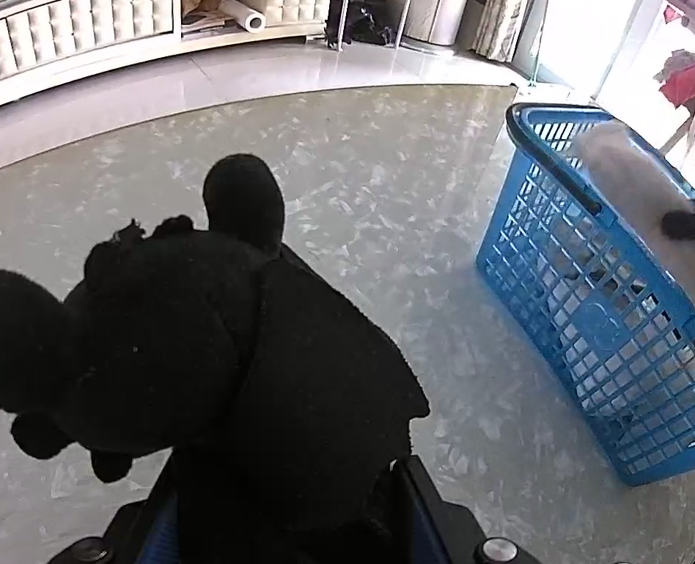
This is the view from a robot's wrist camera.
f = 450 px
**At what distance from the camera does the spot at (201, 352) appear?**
8.1 centimeters

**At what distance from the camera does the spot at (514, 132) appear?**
24.1 centimeters

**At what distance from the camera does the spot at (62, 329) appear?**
6.6 centimeters

